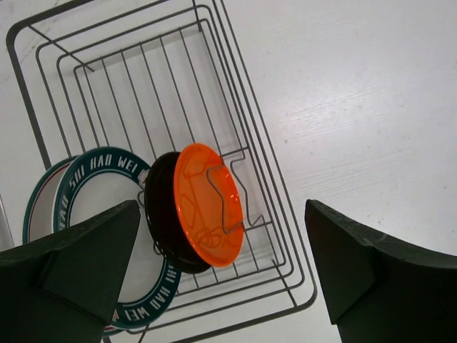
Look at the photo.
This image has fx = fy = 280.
**Question:** Please say distance from gripper finger tip until the orange plate located at (208, 204). Give it in meters.
**Answer:** 0.177

**Question:** Relative to the gripper, is the rack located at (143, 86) on the left? Reply YES or NO.
**Answer:** YES

**Question:** distance left right from fingers to the black plate located at (161, 214) in meters? Count right as positive.
**Answer:** -0.066

**Question:** Along the gripper's axis, how far is the black plate located at (161, 214) ahead of the jaws in meters?
**Answer:** 0.072

